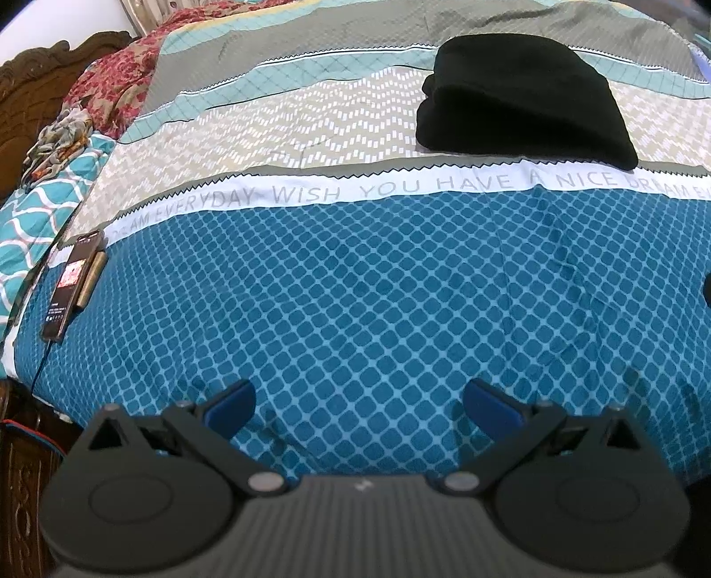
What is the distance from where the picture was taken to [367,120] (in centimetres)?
35.0

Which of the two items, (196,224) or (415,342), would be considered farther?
(196,224)

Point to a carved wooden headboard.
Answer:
(40, 67)

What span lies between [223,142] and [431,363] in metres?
0.40

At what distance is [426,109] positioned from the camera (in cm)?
26.5

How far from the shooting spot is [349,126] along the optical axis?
1.140 feet

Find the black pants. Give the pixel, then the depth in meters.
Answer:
(520, 98), 0.224 meters

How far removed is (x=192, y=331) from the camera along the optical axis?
0.737 ft

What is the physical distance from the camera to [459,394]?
0.17m

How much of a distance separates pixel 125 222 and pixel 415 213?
0.37 meters

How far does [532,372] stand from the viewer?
0.16 meters

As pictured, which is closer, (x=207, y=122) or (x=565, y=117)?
(x=565, y=117)

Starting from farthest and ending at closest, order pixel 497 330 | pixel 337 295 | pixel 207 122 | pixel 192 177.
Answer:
pixel 207 122 > pixel 192 177 > pixel 337 295 > pixel 497 330

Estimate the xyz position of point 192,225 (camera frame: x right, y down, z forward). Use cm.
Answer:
(-16.9, -7.9, 29.1)

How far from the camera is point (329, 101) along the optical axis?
0.39m

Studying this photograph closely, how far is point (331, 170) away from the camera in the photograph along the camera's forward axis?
1.003 feet

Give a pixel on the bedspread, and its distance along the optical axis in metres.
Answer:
(356, 289), 0.221 metres

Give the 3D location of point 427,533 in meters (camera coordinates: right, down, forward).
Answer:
(0.011, 0.039, 0.046)

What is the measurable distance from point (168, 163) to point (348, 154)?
301mm

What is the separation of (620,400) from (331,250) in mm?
222

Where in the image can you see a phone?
[73, 285]
